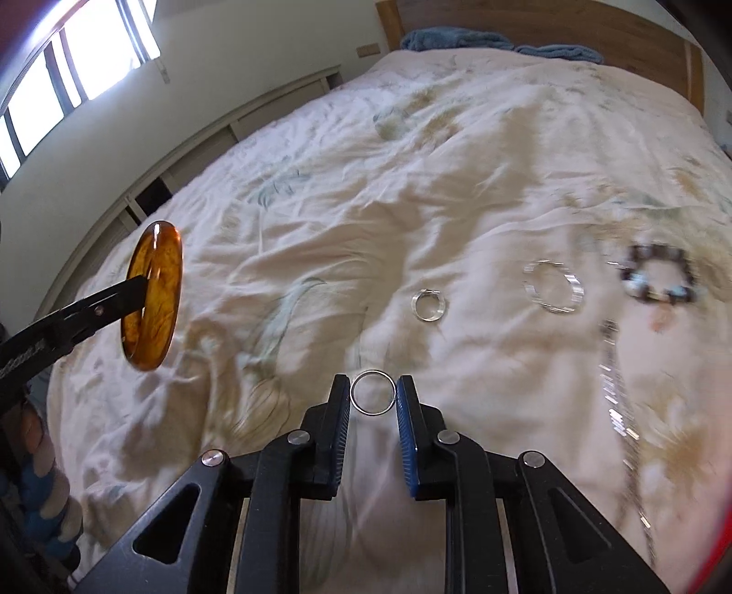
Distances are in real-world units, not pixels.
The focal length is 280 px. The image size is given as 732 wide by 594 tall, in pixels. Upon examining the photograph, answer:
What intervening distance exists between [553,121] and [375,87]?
0.64 metres

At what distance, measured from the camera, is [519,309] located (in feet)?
0.47

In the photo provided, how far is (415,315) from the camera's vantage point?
6.44 inches

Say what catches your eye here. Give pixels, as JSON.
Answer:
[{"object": "silver chain", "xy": [616, 393]}, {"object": "dark beaded bracelet", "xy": [659, 279]}, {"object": "larger clear bangle", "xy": [554, 287]}, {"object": "small clear ring", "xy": [429, 305]}, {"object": "thin silver ring", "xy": [373, 393]}]

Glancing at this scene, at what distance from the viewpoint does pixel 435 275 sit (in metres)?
0.17

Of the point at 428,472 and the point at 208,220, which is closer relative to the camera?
the point at 428,472

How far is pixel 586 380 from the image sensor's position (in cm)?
11.2

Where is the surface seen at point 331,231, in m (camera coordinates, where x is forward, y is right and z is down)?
(0.188, -0.029, -0.055)

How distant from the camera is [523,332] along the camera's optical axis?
137mm

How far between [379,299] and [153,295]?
0.416 ft

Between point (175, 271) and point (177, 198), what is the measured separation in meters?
0.67

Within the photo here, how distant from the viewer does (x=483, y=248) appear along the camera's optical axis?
17.6cm

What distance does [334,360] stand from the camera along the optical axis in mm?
159

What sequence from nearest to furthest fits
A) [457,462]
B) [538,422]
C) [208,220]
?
[457,462] < [538,422] < [208,220]

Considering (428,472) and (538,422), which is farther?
(538,422)

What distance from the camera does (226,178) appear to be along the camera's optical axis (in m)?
0.45

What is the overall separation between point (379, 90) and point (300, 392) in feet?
2.64

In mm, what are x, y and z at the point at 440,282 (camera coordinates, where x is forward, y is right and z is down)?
(171, 42, -18)
